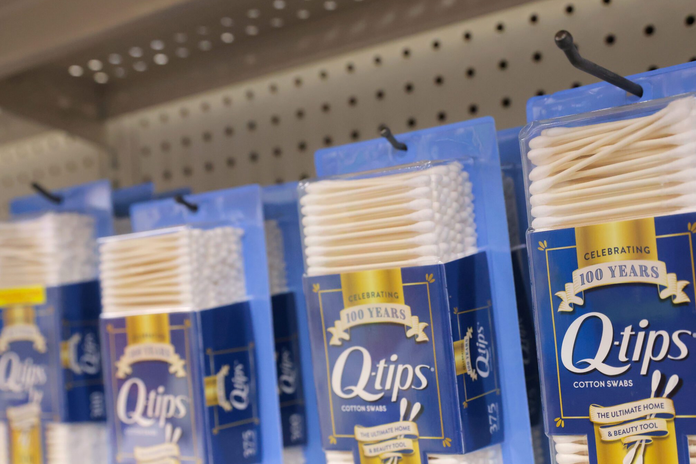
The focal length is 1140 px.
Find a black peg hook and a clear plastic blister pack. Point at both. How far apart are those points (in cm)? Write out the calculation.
Black peg hook: at (592, 66), depth ~ 50.4 cm
Clear plastic blister pack: at (661, 323), depth ~ 49.5 cm
Difference in the image plane ~ 11.7 cm
Depth difference = 50.4 - 49.5 = 0.9 cm
Straight-line distance = sqrt(difference in the image plane**2 + depth difference**2) = sqrt(11.7**2 + 0.9**2) = 11.7 cm
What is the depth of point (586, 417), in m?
0.512
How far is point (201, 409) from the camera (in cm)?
63.7
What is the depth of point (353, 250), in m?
0.577
